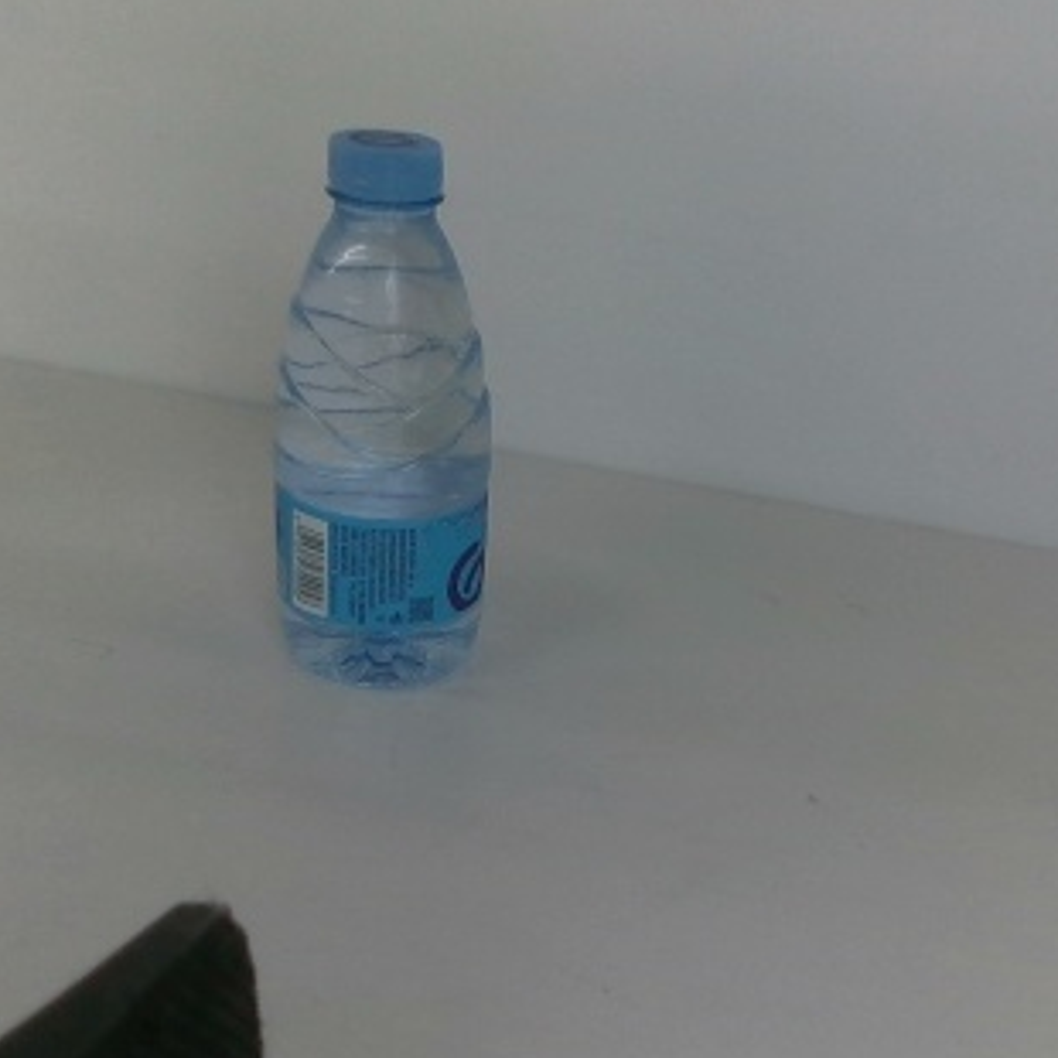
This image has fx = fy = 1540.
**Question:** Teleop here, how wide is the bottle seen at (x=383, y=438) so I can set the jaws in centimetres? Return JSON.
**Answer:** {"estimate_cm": 6.0}

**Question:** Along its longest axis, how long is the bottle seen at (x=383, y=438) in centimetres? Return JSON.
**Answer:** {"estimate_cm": 16.4}

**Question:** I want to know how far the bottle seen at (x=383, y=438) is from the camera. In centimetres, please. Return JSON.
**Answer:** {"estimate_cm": 44.2}

